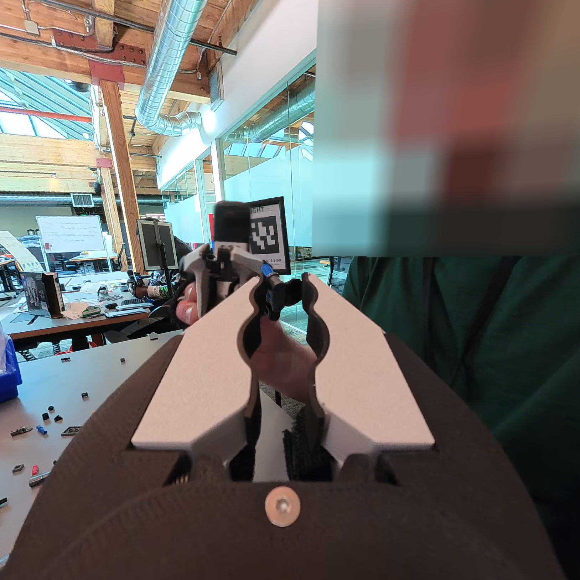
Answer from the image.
[request] Checking: how far is the point at <101, 383> from my camera right now? Use a full sentence.
[reply] Looking through the camera, the point at <101, 383> is about 0.52m away.
[request] Say the depth of the point at <54, 282>. Use a full sentence.
[reply] The point at <54, 282> is at a depth of 1.59m.
[request] In three-dimensional space, how far apart are the point at <287, 351> and the point at <174, 245>? Use a full sentence.
[reply] The point at <174, 245> lies at a distance from the point at <287, 351> of about 1.80m.
[request] How far is the point at <174, 245> from where the picture was taken? Use a full sentence.
[reply] The camera depth at the point at <174, 245> is 1.94m.
[request] How far apart are the point at <218, 48> and the point at <101, 383> in real space, point to point? Use a full sentence.
[reply] Between the point at <218, 48> and the point at <101, 383>, the distance is 3.93m.
